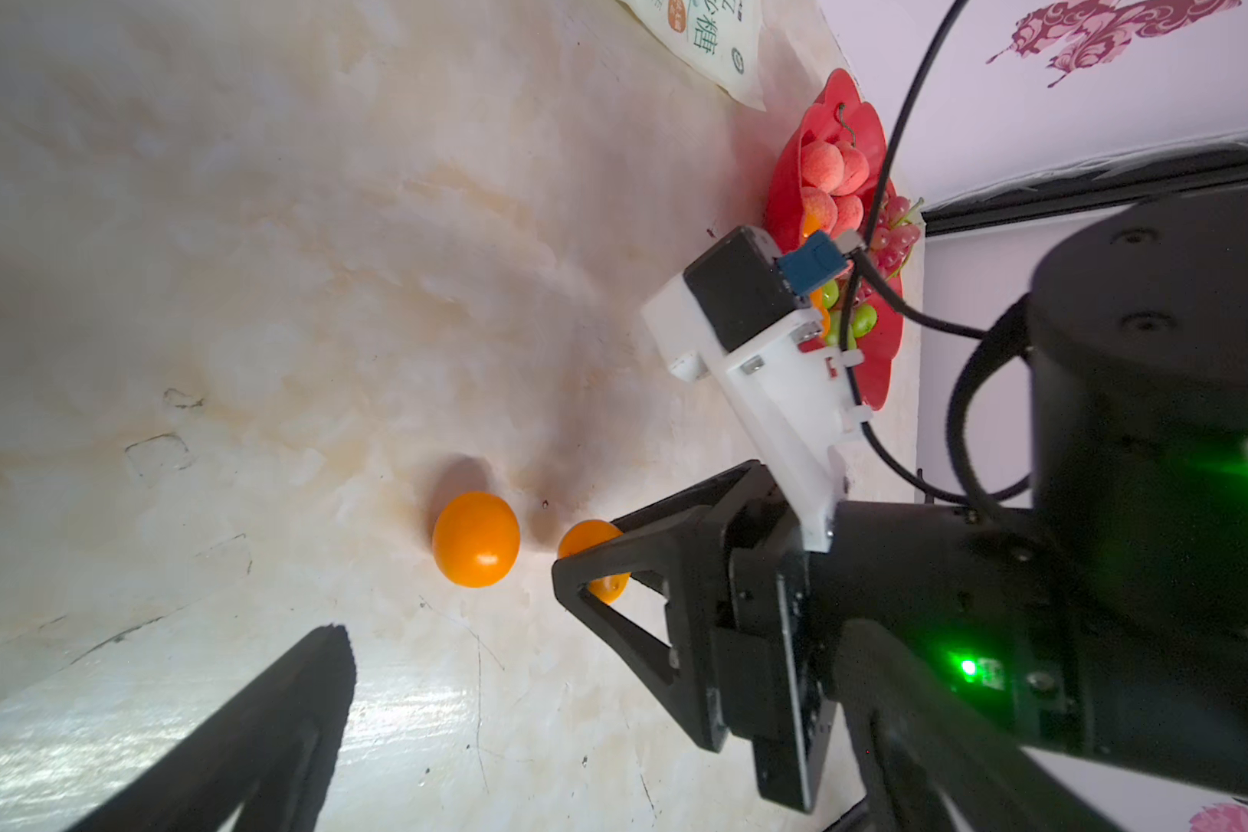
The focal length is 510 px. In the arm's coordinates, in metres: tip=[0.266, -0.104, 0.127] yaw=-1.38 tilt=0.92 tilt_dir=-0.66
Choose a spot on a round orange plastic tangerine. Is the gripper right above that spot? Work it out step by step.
Round orange plastic tangerine: pixel (478, 533)
Going straight down, the gripper lands at: (345, 545)
Gap right in the image ≈ 0.037 m
Gap up in the image ≈ 0.002 m
Image right, in the arm's axes = (cos(yaw), sin(yaw)) = (cos(-1.38), sin(-1.38)) = (0.190, -0.982)
Image up, in the arm's axes = (-sin(yaw), cos(yaw)) = (0.982, 0.190)
Move = gap right * image right + gap up * image up = 0.037 * (0.190, -0.982) + 0.002 * (0.982, 0.190) = (0.009, -0.036) m
New position = tip + move = (0.266, -0.104) + (0.009, -0.036) = (0.275, -0.140) m
Distance to move = sqrt(0.009^2 + (-0.036)^2) = 0.037 m
Lined up (within 0.02 m)? 0.037 >= 0.02, so no
